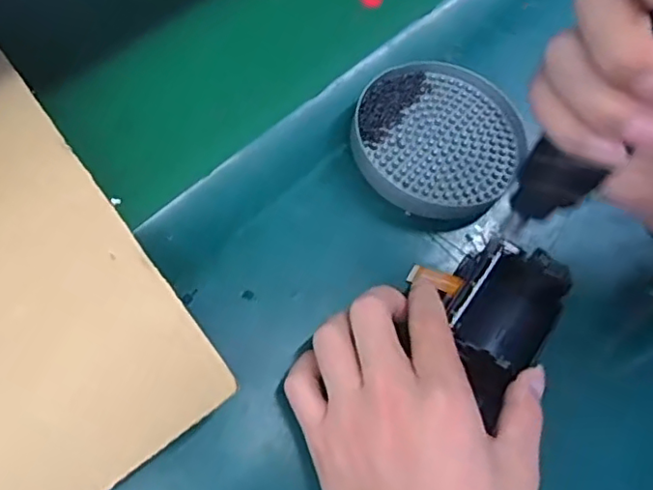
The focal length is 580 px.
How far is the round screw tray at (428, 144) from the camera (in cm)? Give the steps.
Edges: (350, 144), (526, 144)
True size: about 12.2 cm
Size in pixels = 526 - 350 = 176 px
Depth = focal length * true size / size in pixels = 580 * 12.2 / 176 = 40.2 cm
